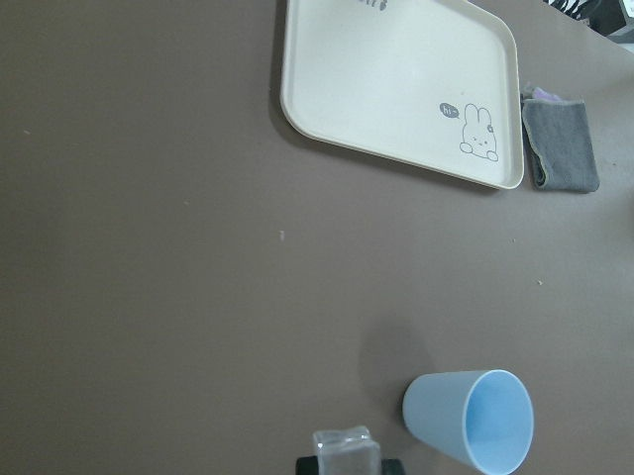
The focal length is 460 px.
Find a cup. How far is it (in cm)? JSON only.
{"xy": [443, 413], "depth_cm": 35.4}
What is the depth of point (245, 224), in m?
0.367
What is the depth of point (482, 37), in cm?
55.3
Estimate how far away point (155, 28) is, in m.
0.359
